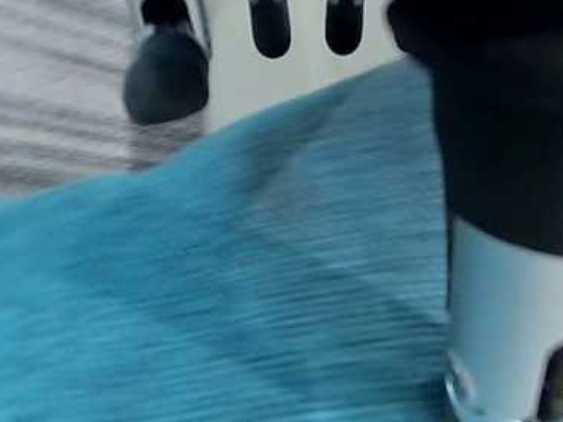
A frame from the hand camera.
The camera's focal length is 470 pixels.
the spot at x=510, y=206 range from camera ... 2.3 inches
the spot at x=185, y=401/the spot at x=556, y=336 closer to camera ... the spot at x=556, y=336
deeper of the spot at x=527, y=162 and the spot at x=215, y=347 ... the spot at x=215, y=347
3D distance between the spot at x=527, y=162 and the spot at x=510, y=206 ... 0.3 inches
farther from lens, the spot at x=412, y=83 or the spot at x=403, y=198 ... the spot at x=412, y=83
